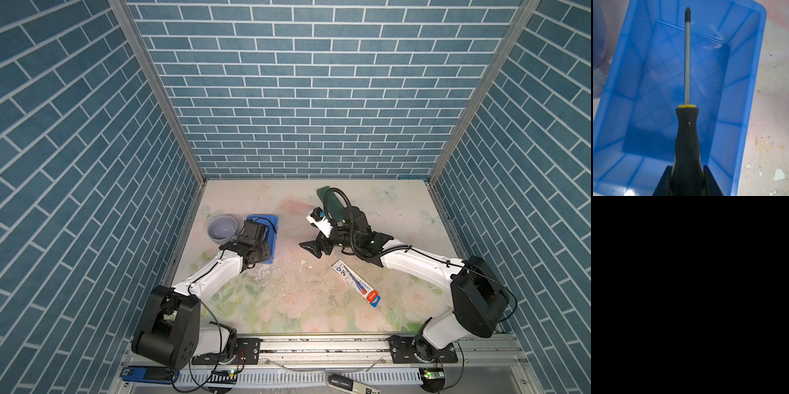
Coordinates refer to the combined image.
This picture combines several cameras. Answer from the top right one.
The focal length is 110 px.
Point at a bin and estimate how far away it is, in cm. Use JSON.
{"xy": [753, 88], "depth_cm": 10.9}
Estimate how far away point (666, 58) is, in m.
0.155
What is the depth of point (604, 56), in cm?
14.4
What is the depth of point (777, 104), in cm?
17.7
